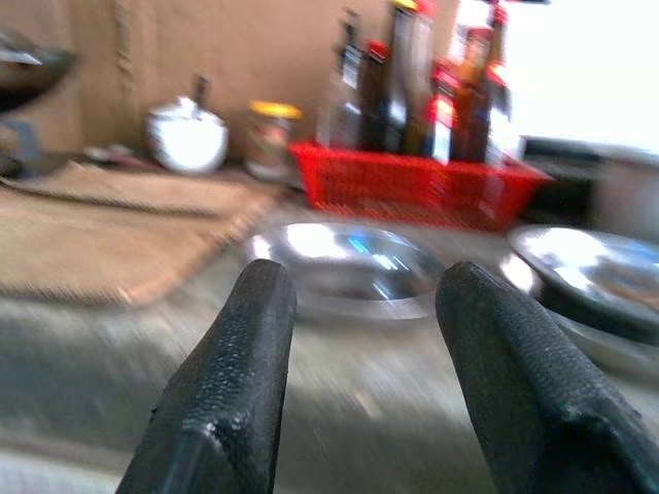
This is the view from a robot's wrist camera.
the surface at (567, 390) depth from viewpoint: 0.06 m.
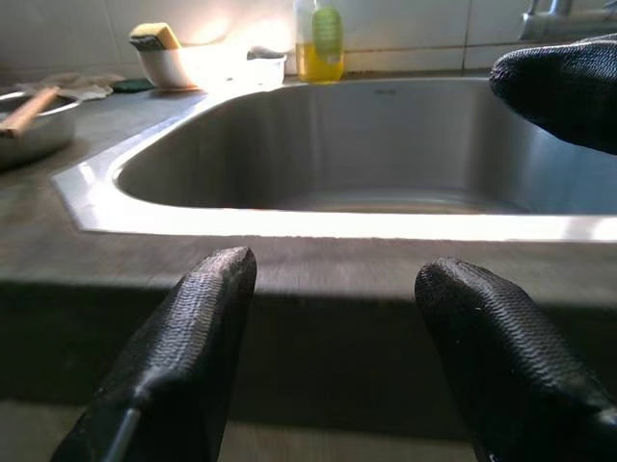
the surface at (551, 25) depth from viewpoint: 0.47 m.
